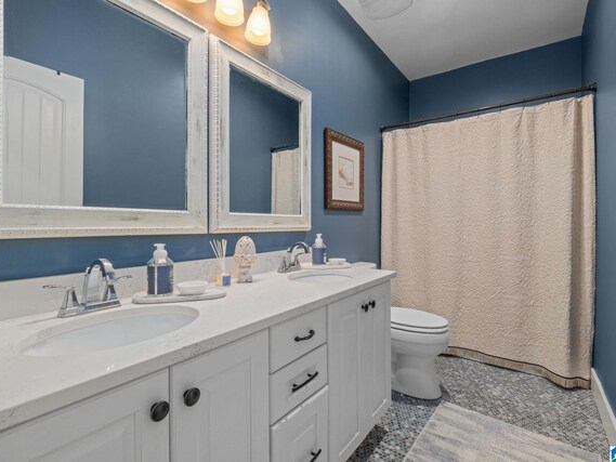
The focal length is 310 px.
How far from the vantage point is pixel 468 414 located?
1.68 m

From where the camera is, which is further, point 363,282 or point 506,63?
point 506,63

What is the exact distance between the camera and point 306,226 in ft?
6.00

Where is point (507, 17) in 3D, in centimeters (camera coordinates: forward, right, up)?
(225, 142, 153)

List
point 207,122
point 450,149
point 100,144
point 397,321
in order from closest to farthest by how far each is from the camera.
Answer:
point 100,144 < point 207,122 < point 397,321 < point 450,149

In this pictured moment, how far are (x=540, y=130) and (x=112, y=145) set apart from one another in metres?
2.51

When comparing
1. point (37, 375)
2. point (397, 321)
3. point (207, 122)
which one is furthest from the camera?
point (397, 321)

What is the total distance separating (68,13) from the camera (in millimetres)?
925

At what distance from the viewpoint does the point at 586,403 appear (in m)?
1.81

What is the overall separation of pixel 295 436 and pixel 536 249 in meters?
2.05

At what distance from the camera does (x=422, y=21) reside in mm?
2277

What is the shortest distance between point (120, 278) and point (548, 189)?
2.50 m

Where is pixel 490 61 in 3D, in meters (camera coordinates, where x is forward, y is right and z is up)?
(2.79, 1.62, 1.51)

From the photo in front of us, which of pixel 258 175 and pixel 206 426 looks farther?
pixel 258 175

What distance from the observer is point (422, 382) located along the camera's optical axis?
186 centimetres

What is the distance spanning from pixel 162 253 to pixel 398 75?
286cm

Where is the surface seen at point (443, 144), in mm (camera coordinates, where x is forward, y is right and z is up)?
(2481, 1067, 684)

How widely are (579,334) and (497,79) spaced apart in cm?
214

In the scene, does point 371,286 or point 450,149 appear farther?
point 450,149

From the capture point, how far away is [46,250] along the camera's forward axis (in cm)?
86

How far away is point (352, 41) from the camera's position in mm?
2276

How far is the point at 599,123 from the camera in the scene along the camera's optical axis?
6.09 feet

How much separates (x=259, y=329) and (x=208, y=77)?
1044mm
